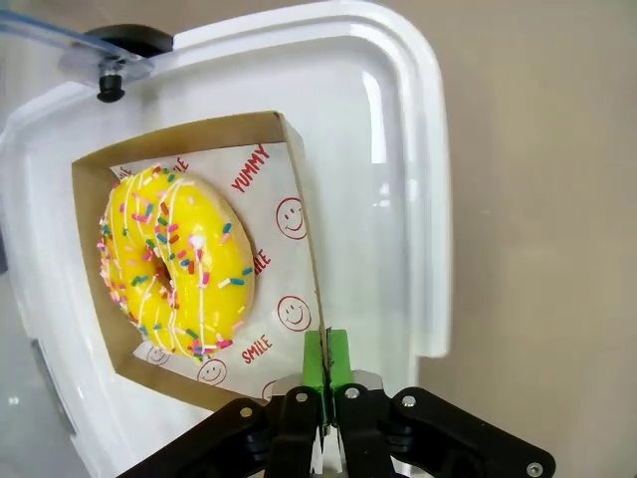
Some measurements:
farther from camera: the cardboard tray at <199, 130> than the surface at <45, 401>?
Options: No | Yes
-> No
